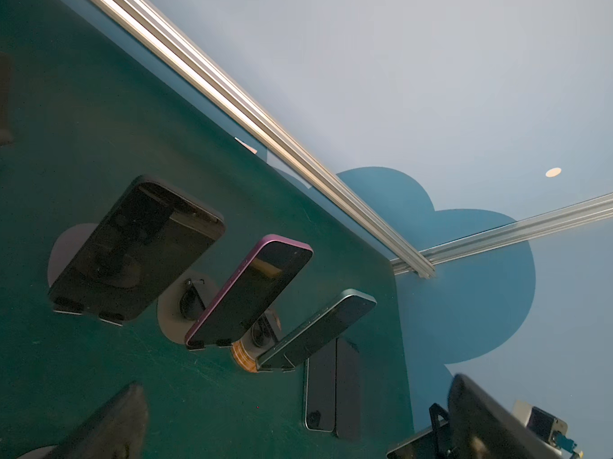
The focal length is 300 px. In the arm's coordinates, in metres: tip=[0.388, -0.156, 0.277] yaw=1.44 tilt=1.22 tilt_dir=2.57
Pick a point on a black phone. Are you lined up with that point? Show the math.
Black phone: pixel (156, 229)
Spot straight below the gripper: (43, 410)
Error right in the picture ≈ -0.003 m
Error up in the picture ≈ 0.099 m
Picture right, in the arm's axes = (cos(yaw), sin(yaw)) = (cos(1.44), sin(1.44)) = (0.130, 0.991)
Picture up, in the arm's axes = (-sin(yaw), cos(yaw)) = (-0.991, 0.130)
Move = error right × picture right + error up × picture up = -0.003 × (0.130, 0.991) + 0.099 × (-0.991, 0.130) = (-0.098, 0.010) m
New position = tip + move = (0.388, -0.156) + (-0.098, 0.010) = (0.290, -0.146) m
Distance to move = √((-0.098)² + 0.010²) = 0.099 m
Lined up (within 0.02 m)? 0.099 ≥ 0.02, so no
